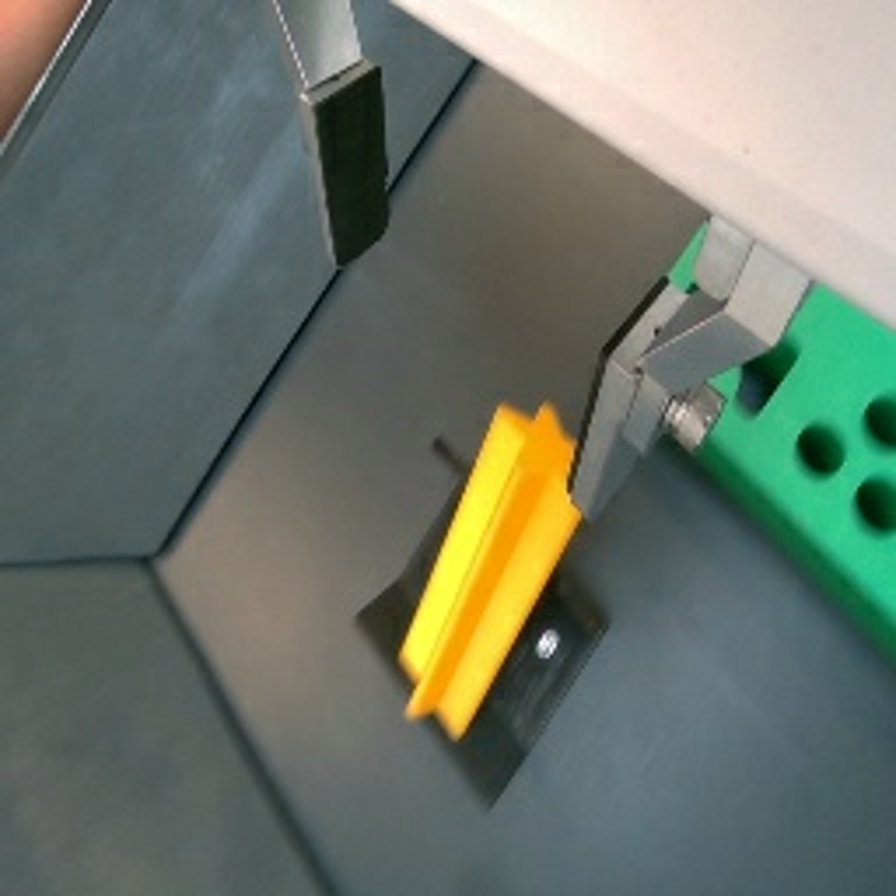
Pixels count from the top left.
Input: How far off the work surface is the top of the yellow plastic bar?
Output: ~131 millimeters
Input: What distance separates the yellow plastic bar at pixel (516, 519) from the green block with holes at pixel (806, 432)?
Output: ~168 millimeters
